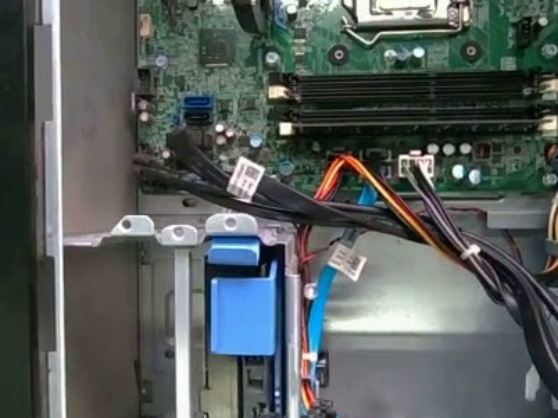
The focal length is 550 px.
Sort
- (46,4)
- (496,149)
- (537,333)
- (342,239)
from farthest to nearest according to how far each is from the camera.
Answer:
1. (496,149)
2. (342,239)
3. (537,333)
4. (46,4)

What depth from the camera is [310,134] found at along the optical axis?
31.2cm

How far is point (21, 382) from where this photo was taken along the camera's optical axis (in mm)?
172

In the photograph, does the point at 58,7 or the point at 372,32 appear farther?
the point at 372,32

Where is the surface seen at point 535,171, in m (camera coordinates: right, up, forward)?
(0.145, 0.021, 0.317)

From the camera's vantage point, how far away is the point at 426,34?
1.040 ft

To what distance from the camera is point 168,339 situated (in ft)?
1.117

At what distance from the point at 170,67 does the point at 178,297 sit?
18.2cm

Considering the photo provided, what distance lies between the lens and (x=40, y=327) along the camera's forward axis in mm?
176

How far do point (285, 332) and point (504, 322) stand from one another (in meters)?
0.194

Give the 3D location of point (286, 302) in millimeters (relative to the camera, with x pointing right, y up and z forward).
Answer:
(3, -33, 197)

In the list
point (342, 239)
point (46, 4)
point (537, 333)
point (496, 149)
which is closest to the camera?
point (46, 4)

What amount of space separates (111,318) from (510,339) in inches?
9.24

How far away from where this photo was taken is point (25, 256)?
0.171 metres

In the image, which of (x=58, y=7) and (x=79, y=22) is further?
(x=79, y=22)

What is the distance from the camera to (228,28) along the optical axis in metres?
0.325

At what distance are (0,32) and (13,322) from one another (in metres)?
0.093

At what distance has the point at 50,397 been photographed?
17.7 cm

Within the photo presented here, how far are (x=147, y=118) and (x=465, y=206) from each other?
19.3 cm

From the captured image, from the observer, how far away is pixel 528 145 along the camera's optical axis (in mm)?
317

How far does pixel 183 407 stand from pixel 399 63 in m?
0.225

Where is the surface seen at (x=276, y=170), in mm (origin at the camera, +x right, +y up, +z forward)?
(-1, 23, 322)

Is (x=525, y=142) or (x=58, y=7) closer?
(x=58, y=7)
